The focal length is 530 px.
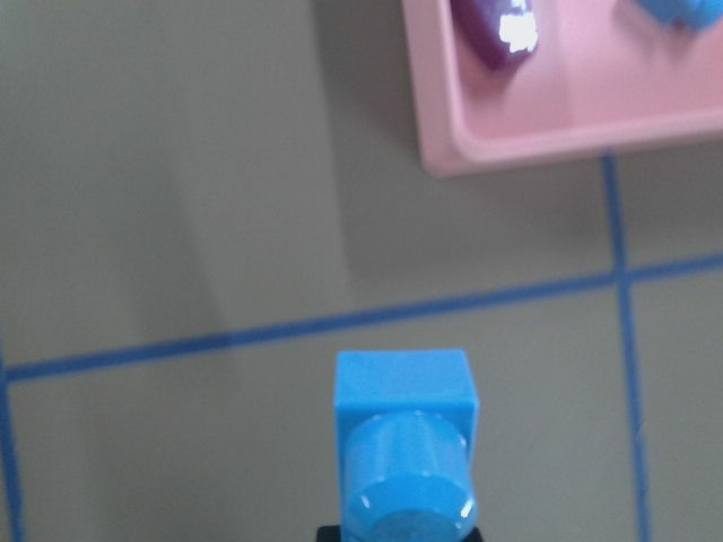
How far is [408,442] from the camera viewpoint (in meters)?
0.128

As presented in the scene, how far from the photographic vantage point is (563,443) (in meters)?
0.374

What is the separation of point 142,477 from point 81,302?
0.120 metres

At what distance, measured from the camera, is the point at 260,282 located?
350mm

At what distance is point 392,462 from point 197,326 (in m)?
0.249

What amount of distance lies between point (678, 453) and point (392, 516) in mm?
355

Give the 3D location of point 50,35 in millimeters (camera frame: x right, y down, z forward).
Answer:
(-201, -154, 336)

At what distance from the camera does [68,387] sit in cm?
33.5

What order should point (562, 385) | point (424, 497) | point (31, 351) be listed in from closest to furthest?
point (424, 497), point (31, 351), point (562, 385)

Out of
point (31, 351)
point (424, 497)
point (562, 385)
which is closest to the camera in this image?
point (424, 497)

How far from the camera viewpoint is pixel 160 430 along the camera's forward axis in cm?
34.2

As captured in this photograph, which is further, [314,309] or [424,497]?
[314,309]

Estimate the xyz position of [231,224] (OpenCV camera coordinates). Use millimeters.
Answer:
(-87, -33, 348)

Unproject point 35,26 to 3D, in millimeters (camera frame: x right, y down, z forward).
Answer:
(-210, -159, 335)

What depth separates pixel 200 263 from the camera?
1.132 ft

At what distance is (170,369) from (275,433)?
0.080m

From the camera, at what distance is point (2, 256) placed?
0.330 meters

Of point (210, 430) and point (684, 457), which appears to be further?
point (684, 457)

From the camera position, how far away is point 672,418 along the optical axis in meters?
0.383

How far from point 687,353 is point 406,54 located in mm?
297

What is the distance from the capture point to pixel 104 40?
340 mm

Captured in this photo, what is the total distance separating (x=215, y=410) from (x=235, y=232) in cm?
11.8

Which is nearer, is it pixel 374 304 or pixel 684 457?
pixel 374 304
